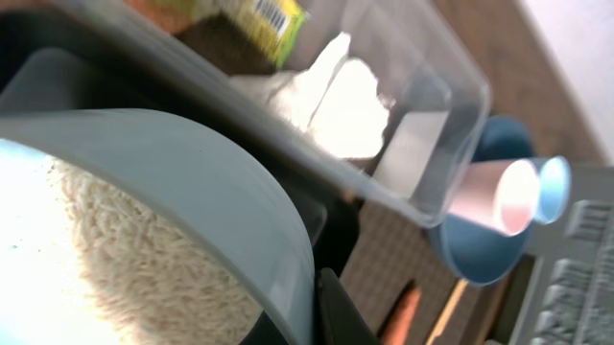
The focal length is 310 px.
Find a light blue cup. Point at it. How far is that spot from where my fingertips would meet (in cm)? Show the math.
Where the fingertips would meet: at (306, 283), depth ≈ 9.5 cm
Light blue cup: at (553, 167), depth ≈ 35.6 cm
Ahead = object depth − fingertip depth = 35.6 − 9.5 = 26.1 cm
Right of the fingertips ≈ 28.2 cm
Down from the fingertips ≈ -4.1 cm
Total distance = √(ahead² + right² + down²) = √(26.1² + 28.2² + (-4.1)²) = 38.6 cm
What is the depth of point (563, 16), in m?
0.437
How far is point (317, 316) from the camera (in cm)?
7.9
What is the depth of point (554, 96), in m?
0.521
